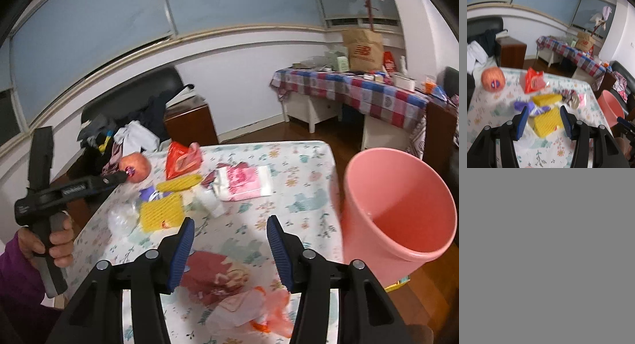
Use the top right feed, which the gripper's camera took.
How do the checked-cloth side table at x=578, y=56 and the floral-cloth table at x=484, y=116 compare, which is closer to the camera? The floral-cloth table
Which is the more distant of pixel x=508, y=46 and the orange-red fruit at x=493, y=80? Pixel x=508, y=46
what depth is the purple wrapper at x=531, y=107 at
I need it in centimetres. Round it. 19 cm
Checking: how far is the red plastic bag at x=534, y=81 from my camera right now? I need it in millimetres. 275 mm
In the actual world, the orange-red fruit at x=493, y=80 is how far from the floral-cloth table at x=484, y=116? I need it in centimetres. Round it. 10 cm
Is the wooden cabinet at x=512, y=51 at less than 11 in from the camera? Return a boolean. False
